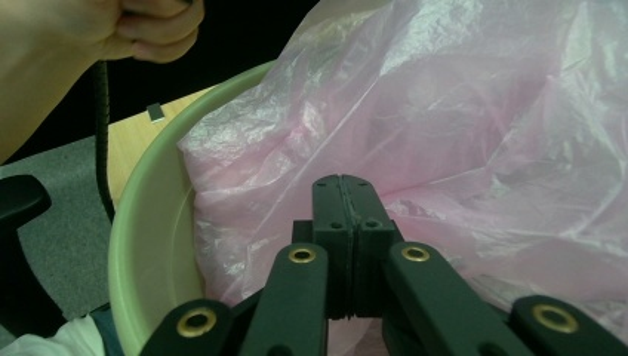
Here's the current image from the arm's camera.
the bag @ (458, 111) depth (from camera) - 0.139m
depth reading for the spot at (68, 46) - 0.188m
